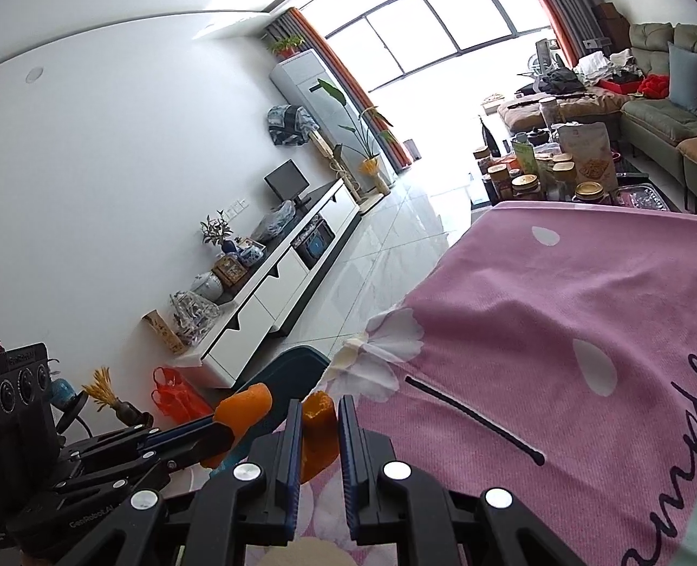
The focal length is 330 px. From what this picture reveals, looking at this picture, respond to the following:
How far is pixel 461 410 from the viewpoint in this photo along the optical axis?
0.16 m

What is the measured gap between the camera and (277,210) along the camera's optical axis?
2.22 metres

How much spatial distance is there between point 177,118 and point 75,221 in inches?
39.61

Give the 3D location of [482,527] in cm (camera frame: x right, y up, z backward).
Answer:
(3.5, -5.8, -6.1)

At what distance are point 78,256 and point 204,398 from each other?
97.3 cm

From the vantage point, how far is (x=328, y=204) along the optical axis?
7.665 ft

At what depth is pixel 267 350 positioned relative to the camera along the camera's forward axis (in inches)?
66.67

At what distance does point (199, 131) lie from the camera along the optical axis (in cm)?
191.7

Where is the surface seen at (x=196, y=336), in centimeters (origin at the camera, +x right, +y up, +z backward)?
(-72.0, -24.2, -145.6)

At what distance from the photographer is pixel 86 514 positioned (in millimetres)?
88

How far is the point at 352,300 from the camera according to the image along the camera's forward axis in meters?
1.73

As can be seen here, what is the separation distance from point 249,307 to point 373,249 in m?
0.89

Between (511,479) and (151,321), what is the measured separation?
5.266 feet

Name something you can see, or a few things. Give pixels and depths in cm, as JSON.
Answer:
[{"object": "white TV cabinet", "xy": [272, 289], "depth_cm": 174.1}]

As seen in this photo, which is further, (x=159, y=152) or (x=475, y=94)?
(x=475, y=94)

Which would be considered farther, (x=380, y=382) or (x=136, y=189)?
(x=136, y=189)

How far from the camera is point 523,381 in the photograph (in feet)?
0.52

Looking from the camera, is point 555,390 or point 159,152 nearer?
point 555,390
